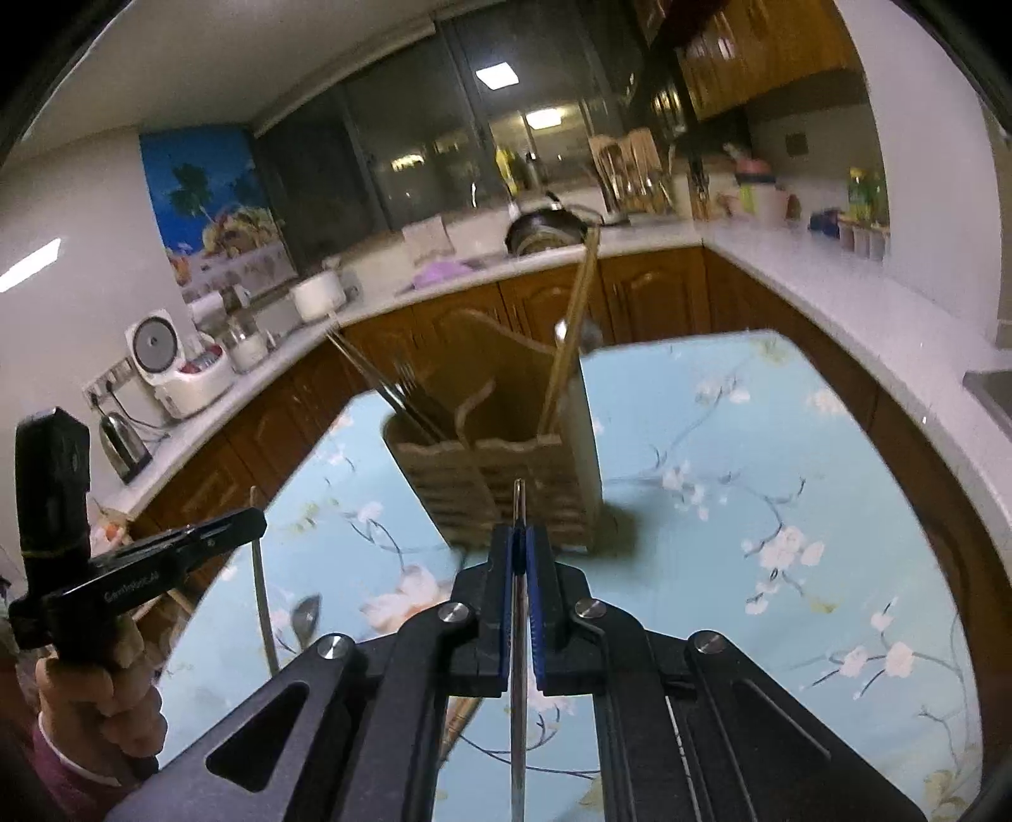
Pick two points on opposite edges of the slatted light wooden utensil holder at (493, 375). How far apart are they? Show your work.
Real size ≈ 16.6 cm
Opposite edges: (491, 530), (493, 321)
Size in the image = √((493 - 491)² + (530 - 321)²) = 209 px
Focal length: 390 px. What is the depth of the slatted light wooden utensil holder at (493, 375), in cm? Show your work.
Depth = focal length · real size / size in the image = 390 · 16.6 / 209 = 31.0 cm
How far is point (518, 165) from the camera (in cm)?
145.0
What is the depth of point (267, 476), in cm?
106.2
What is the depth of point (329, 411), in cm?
138.3
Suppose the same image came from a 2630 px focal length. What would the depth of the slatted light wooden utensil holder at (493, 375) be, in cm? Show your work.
Depth = focal length · real size / size in the image = 2630 · 16.6 / 209 = 208.9 cm
